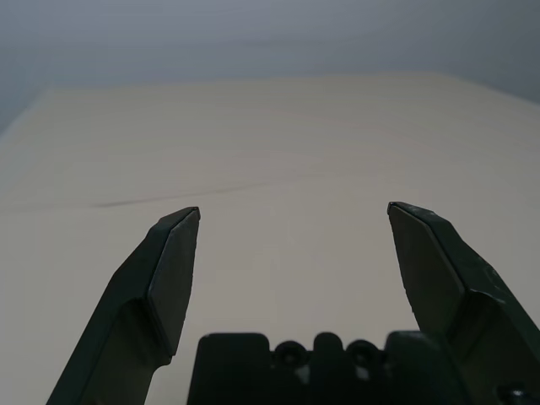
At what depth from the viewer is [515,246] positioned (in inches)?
13.91

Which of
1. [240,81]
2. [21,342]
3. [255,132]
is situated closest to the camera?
[21,342]

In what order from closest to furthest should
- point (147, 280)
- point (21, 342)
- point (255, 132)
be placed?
point (147, 280), point (21, 342), point (255, 132)

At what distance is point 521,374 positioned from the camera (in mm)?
65

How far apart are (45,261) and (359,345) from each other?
34.3cm

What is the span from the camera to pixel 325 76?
939mm

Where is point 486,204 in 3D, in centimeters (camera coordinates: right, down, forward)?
(27.9, 0.4, 42.2)

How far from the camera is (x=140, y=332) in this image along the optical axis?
8.1 centimetres

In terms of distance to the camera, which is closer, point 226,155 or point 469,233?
point 469,233

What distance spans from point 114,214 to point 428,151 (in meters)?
0.480

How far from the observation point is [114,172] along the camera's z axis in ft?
1.526

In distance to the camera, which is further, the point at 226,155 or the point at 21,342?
the point at 226,155

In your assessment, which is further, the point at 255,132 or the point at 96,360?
the point at 255,132

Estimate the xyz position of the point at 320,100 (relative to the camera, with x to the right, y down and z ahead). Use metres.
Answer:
(0.118, -0.230, 0.758)

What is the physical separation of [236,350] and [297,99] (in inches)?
29.32

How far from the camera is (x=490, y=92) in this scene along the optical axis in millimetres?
846

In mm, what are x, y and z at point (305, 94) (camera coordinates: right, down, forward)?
(87, -254, 790)

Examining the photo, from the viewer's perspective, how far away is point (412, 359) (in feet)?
0.205

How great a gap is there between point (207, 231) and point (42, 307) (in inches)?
6.30

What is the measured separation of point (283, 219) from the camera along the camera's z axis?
38.3 centimetres

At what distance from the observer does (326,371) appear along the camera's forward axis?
0.061 m

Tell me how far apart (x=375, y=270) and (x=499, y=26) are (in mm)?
990

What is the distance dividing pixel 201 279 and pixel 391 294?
0.171m
